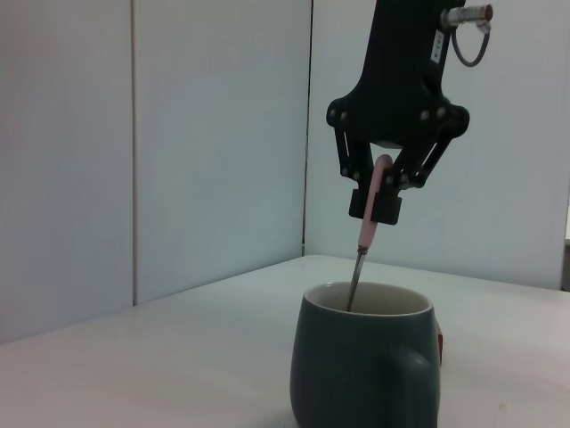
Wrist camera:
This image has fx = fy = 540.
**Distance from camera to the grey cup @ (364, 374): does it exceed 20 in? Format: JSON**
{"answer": false}

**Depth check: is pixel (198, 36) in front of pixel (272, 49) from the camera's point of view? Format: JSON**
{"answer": true}

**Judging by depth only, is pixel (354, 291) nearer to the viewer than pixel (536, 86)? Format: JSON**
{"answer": true}

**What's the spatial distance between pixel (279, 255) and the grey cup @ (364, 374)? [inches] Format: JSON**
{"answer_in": 23.8}

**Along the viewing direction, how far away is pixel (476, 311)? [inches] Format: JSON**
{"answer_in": 24.9}

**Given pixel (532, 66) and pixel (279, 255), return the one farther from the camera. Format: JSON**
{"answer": "pixel (279, 255)"}

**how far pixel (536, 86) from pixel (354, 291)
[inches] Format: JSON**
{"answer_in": 21.8}

